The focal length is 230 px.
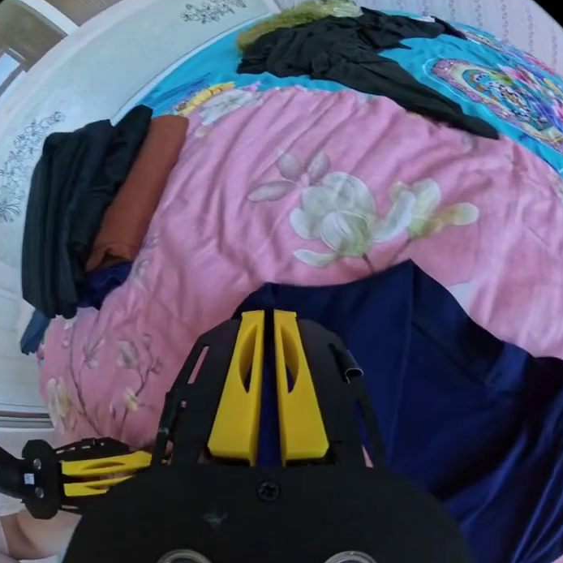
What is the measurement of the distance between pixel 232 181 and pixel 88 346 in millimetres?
315

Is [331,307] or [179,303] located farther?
[179,303]

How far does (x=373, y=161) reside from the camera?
0.202 metres

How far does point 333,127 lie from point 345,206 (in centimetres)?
12.5

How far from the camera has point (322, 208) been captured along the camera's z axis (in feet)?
0.660

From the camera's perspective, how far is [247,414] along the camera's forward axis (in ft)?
0.207

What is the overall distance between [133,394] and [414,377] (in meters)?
0.274

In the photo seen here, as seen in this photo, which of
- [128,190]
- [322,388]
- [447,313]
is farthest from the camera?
[128,190]

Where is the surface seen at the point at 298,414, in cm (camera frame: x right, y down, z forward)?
(0.6, 4.1, 6.4)

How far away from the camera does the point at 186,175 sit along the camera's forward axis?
287 millimetres

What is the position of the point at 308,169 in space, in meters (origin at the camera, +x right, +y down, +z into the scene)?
(0.029, -0.114, 0.221)

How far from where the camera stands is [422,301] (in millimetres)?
143

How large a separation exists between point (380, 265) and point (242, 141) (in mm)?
238

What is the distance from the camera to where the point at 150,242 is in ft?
0.875

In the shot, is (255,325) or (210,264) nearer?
(255,325)

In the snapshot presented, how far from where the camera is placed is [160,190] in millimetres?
289

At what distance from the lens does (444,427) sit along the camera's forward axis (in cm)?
11.8

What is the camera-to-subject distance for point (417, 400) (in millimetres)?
130

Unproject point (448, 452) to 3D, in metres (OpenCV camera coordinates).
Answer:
(0.126, 0.118, 0.110)

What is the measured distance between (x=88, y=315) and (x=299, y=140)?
0.400 meters

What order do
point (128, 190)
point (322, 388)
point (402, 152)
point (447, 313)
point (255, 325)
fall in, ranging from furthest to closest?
point (128, 190), point (402, 152), point (447, 313), point (255, 325), point (322, 388)

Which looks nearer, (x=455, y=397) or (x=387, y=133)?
(x=455, y=397)

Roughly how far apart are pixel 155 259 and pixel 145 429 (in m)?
0.197
